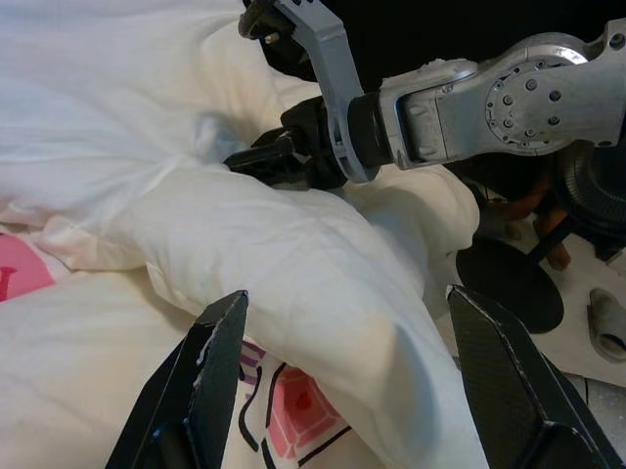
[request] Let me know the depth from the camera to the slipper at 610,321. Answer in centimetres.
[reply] Depth: 109.8 cm.
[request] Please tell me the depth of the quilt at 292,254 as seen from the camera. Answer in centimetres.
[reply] That's 19.2 cm.
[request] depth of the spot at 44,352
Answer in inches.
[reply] Roughly 6.5 in.
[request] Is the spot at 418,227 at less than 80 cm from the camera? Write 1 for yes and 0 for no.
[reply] 1
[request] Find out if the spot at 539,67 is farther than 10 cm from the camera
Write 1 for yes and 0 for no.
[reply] 1
